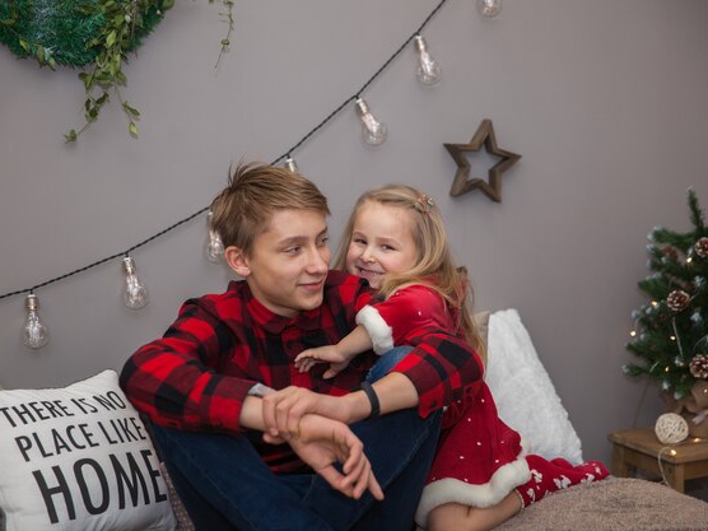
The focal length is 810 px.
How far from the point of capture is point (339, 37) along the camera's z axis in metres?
2.49

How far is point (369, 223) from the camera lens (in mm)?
2013

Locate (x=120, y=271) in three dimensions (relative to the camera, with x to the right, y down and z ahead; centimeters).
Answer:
(-64, 2, 223)

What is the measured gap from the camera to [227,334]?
1661mm

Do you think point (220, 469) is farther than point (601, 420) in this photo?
No

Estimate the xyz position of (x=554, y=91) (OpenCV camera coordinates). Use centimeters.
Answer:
(70, -61, 283)

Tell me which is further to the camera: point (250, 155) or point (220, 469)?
point (250, 155)

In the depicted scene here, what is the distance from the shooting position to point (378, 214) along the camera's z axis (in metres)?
2.01

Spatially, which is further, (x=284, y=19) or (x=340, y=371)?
(x=284, y=19)

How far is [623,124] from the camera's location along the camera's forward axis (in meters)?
2.97

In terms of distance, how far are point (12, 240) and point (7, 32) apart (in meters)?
0.53

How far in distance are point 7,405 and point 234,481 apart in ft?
2.01

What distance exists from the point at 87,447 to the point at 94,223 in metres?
0.76

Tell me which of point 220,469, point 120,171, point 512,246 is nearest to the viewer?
point 220,469

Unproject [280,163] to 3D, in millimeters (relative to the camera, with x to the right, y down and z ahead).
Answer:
(-217, -302, 2416)

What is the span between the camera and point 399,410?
4.66 ft

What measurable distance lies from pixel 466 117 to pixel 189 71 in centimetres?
92

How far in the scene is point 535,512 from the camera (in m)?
1.71

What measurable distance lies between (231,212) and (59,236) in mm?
689

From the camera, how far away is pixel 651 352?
2.67 m

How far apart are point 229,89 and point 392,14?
1.97 ft

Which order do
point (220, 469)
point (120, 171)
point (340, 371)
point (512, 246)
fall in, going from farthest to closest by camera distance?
1. point (512, 246)
2. point (120, 171)
3. point (340, 371)
4. point (220, 469)

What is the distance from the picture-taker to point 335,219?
8.14ft
